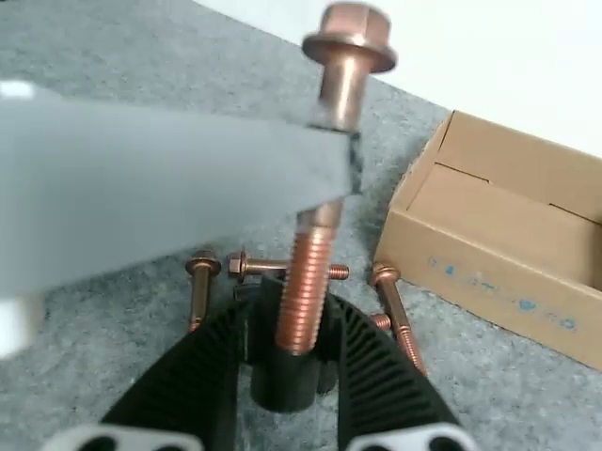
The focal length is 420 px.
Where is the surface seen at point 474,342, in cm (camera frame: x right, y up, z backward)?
(9.4, -6.8, -24.6)

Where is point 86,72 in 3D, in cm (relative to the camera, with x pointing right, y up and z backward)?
(-22.6, 15.3, -42.6)

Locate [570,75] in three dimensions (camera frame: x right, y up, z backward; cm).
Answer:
(23.4, 13.7, -38.6)

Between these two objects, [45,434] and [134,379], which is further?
[134,379]

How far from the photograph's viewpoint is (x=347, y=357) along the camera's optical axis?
0.329ft

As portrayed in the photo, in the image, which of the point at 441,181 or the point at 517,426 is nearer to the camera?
the point at 517,426

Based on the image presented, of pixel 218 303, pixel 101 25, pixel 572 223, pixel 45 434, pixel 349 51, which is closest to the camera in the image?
pixel 349 51

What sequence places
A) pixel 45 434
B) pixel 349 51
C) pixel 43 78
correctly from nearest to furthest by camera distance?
1. pixel 349 51
2. pixel 45 434
3. pixel 43 78

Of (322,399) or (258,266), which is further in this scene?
(258,266)

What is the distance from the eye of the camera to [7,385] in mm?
196

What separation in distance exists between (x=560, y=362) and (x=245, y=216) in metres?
0.243

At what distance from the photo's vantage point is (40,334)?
217 millimetres

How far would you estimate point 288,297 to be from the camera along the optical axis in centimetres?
10.5

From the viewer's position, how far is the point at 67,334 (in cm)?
21.8

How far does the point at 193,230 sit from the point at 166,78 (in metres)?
0.426

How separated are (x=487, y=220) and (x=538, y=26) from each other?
7.69 inches

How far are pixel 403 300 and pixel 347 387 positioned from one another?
0.178 m

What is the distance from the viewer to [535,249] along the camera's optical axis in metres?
0.310

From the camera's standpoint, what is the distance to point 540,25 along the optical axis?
38.1 centimetres

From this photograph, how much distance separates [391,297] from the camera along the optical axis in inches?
9.88

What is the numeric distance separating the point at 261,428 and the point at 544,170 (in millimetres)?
281

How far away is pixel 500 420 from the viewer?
21.3cm

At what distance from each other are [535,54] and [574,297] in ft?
0.908
